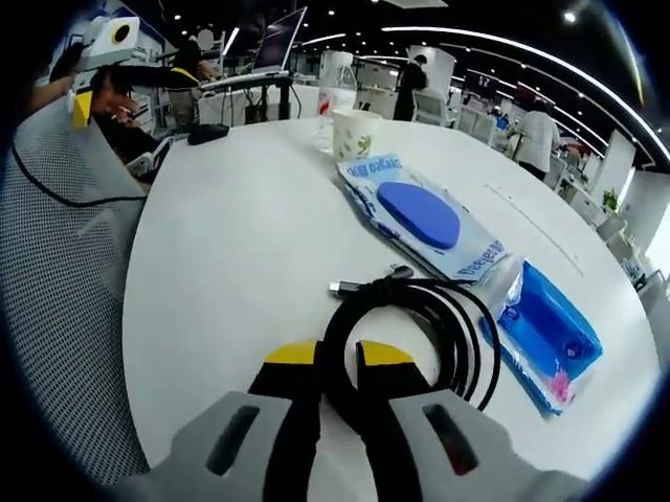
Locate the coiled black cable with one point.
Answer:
(414, 329)

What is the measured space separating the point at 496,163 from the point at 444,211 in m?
0.570

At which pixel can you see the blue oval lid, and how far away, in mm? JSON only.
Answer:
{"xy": [423, 219], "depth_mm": 215}

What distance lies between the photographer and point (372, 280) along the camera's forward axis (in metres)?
0.166

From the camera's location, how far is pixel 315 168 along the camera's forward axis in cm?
29.9

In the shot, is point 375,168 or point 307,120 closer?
point 375,168

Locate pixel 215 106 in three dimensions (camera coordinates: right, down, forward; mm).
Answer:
(-940, -1070, 1226)

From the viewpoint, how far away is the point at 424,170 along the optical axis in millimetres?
352

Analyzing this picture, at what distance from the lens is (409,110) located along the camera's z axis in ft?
9.352

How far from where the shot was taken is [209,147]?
0.350 m

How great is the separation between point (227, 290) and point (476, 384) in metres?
0.185

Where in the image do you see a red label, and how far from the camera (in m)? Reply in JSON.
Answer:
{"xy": [333, 100], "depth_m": 0.285}

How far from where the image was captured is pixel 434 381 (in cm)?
11.2

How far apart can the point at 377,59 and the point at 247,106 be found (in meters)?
4.590

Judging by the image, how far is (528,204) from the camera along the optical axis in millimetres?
355

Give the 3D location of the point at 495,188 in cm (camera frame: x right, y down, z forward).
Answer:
(32.6, -12.3, 36.8)

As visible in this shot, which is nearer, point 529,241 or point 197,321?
point 197,321

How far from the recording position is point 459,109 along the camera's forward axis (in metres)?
2.511

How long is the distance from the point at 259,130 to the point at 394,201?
394 mm

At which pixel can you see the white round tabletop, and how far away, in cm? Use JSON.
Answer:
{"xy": [231, 260], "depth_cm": 16.3}

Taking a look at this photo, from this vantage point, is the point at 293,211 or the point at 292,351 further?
the point at 293,211
